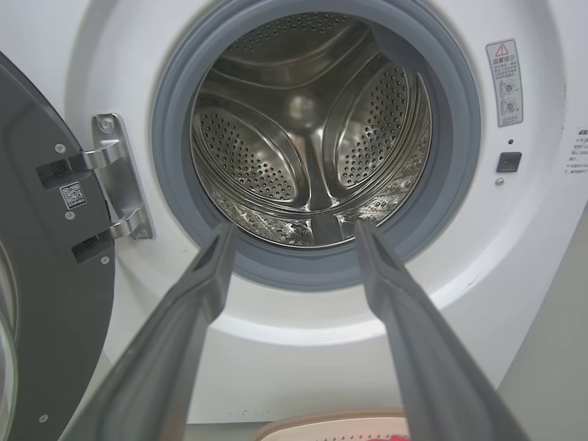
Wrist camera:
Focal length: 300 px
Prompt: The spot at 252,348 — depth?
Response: 17 inches.

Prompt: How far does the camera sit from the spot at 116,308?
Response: 15 inches.

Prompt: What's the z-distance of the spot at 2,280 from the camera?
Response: 9 inches.

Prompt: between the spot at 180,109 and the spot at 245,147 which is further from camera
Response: The spot at 245,147.

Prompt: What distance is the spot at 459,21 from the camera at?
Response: 10 inches.

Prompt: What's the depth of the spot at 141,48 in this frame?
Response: 10 inches.

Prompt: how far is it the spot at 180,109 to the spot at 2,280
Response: 8 inches.

